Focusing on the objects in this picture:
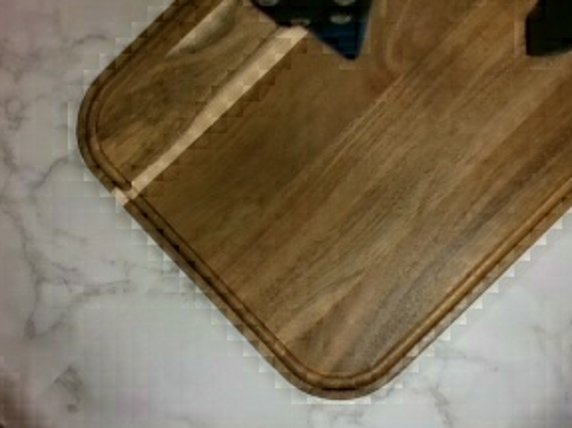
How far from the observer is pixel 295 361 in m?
0.431

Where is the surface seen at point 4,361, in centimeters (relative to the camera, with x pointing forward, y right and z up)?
(46.9, -20.6, -10.8)

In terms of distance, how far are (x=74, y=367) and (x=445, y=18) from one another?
0.373 m

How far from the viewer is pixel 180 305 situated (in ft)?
1.501

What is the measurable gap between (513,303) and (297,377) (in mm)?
159

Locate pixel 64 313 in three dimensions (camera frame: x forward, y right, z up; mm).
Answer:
(467, -163, -73)

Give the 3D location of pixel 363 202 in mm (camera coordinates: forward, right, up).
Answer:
(437, 56, 9)

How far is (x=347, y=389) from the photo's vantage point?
424 mm

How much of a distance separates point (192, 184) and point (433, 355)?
21.3 cm

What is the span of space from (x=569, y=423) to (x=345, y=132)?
10.02 inches

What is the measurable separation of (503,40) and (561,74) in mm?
48

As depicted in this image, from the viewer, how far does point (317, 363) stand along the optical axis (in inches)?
16.85

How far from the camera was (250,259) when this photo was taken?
17.46 inches

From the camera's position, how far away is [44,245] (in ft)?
1.557

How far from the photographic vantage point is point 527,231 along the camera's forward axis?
423mm

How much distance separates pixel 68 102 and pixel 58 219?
9.1 cm

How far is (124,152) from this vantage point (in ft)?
1.532

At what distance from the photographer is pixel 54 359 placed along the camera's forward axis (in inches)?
18.29
